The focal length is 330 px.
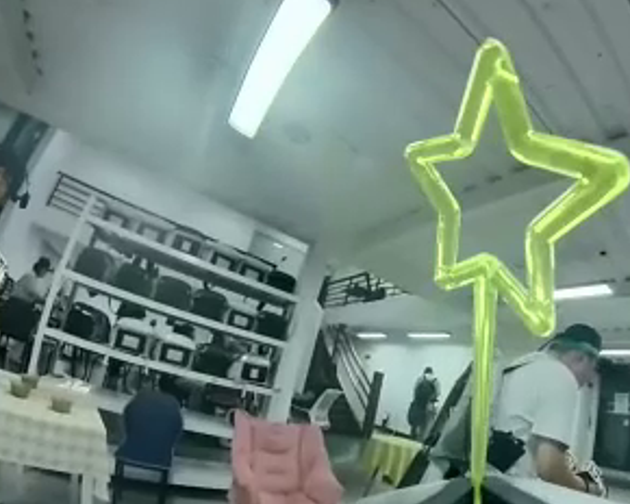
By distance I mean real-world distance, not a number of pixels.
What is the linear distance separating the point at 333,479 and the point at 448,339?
259.9cm

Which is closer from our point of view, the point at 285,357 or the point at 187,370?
the point at 187,370

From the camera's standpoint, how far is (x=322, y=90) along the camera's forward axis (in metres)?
2.219

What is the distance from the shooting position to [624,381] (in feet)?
10.122

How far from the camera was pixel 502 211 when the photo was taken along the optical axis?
2509 mm

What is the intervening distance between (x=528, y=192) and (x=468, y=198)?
582 millimetres

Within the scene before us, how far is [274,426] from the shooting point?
2.207 m

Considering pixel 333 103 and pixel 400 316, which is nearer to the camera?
pixel 333 103

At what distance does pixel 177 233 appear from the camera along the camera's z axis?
2992 millimetres

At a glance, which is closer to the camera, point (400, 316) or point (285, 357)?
point (285, 357)

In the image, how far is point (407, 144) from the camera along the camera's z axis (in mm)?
2359

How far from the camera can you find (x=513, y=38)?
4.408 ft

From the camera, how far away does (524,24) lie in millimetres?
1257

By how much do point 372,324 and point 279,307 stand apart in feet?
5.751

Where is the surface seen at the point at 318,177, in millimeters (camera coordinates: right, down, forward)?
(14, -678, 3171)

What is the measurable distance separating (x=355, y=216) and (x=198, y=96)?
1.806m

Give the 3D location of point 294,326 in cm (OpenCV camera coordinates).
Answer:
(-22.2, 72.4, 335.3)
